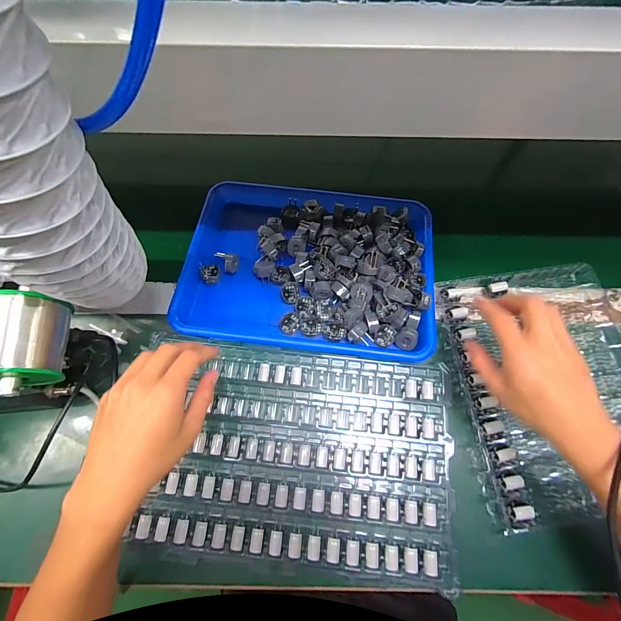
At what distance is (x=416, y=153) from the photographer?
3.002ft

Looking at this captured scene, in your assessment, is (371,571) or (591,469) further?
(371,571)

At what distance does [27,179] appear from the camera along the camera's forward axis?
14.3cm

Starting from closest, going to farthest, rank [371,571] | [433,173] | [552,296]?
[371,571] → [552,296] → [433,173]

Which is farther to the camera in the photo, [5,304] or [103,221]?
[5,304]

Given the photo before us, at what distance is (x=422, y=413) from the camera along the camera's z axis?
0.39 meters

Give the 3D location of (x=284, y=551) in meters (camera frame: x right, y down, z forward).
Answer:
(-0.027, 0.245, 0.336)

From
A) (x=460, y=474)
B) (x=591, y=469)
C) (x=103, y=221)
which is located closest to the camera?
(x=103, y=221)

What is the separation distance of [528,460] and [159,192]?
2.863 feet

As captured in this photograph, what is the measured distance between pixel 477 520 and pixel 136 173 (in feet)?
2.81

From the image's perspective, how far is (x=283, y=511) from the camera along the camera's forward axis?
1.146 ft

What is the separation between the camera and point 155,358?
11.19 inches

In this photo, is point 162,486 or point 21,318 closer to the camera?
point 21,318

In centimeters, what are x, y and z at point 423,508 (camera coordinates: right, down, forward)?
(12.1, 21.2, 35.2)

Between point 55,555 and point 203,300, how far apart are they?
279mm

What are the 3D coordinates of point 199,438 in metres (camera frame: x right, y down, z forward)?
(-0.125, 0.144, 0.371)

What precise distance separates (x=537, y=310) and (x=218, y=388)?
0.34m

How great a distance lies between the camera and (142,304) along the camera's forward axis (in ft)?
1.46

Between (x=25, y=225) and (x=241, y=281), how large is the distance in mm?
299

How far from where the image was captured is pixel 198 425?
0.29m

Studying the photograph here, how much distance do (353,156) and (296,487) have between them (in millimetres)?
924

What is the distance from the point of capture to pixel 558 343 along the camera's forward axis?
0.30 meters

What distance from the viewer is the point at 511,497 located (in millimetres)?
356
